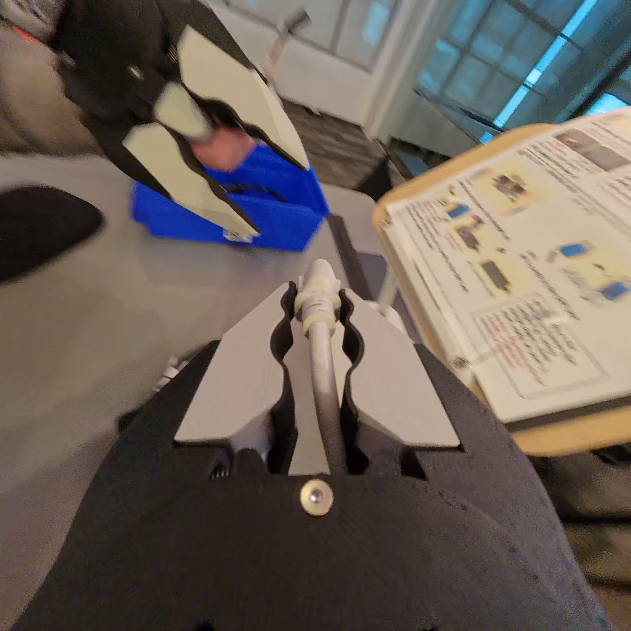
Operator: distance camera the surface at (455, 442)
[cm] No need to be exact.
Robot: ~6 centimeters
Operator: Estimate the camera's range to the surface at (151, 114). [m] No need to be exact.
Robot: ~0.17 meters
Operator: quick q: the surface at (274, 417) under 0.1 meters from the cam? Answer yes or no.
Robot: yes
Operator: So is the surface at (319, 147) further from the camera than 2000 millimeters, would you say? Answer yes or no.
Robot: yes
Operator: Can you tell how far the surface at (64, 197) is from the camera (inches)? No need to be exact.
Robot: ~15 inches
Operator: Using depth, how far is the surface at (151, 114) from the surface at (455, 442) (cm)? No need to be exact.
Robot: ~23 centimeters
